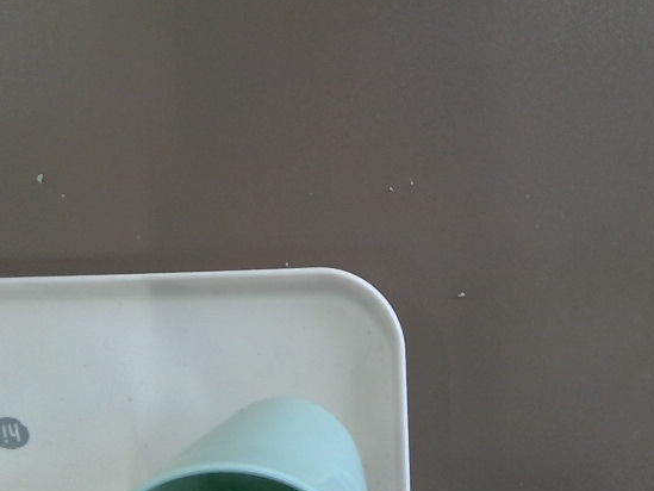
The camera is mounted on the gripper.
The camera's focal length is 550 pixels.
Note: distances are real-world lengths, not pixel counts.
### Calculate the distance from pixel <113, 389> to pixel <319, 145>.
15.2 centimetres.

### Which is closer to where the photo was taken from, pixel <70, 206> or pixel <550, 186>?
Pixel <550, 186>.

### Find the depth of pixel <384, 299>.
22.8 centimetres.

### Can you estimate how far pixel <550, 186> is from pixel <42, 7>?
25.2 centimetres.

